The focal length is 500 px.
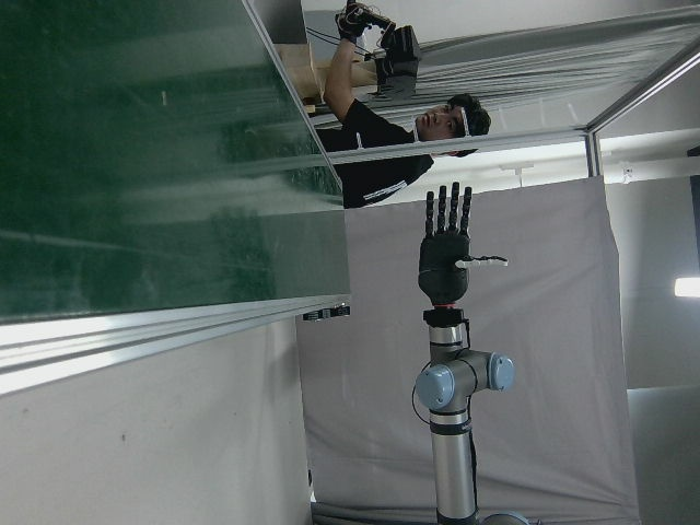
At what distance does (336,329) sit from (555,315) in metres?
0.638

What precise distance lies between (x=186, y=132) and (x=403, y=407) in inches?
52.52

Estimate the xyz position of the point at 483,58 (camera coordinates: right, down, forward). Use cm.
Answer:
(68.4, -105.6, 260.8)

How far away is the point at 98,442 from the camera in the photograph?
0.501 m

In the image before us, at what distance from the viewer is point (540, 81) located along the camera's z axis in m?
2.731

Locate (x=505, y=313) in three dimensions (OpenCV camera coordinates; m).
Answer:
(0.450, 0.148, 1.473)

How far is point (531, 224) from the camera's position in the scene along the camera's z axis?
1486 mm

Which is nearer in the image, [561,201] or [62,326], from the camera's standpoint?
[62,326]

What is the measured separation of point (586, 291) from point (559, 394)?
12.03 inches

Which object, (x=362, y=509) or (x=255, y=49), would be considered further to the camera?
(x=362, y=509)

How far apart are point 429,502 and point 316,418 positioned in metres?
0.407

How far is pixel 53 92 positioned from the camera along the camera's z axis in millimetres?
159

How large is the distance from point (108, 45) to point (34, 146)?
0.068 meters

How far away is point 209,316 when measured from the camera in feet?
0.931

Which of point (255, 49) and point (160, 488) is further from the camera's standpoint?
point (160, 488)

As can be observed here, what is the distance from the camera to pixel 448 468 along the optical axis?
0.989 meters

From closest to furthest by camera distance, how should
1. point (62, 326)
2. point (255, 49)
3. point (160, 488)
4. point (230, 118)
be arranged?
point (62, 326) < point (230, 118) < point (255, 49) < point (160, 488)

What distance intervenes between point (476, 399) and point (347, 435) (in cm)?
39.2

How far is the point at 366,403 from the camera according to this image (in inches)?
58.80

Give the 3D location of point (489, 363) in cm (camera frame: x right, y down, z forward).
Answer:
(28.8, 21.2, 105.7)

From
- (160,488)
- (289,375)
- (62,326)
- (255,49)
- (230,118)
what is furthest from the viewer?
(289,375)

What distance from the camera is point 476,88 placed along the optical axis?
9.110 feet

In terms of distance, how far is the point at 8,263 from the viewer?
0.135 meters
